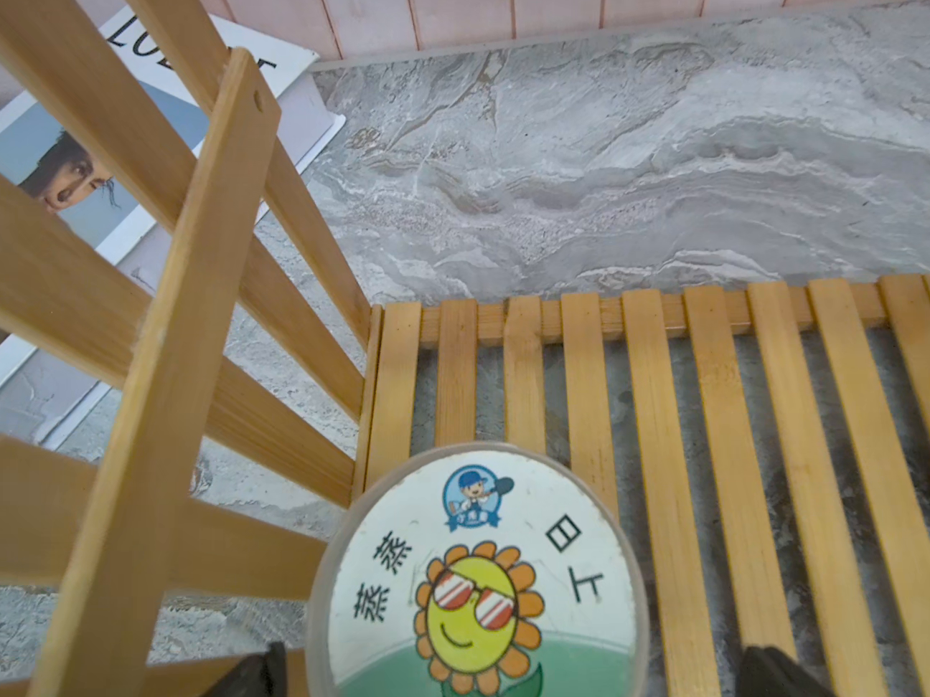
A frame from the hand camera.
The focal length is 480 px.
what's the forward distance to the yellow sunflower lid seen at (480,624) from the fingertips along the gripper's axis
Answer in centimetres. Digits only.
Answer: 1.6
